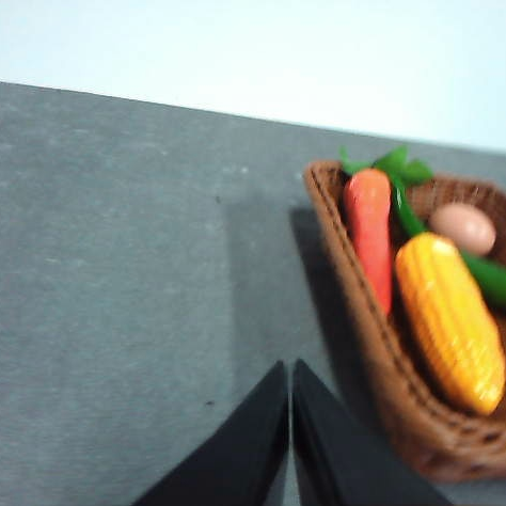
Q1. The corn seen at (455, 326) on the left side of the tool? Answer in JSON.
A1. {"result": false}

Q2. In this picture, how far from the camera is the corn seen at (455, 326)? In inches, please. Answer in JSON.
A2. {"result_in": 11.0}

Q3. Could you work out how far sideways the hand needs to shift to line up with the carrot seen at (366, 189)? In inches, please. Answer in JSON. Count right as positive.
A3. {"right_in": 2.4}

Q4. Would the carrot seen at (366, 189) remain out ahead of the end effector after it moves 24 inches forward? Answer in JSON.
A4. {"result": false}

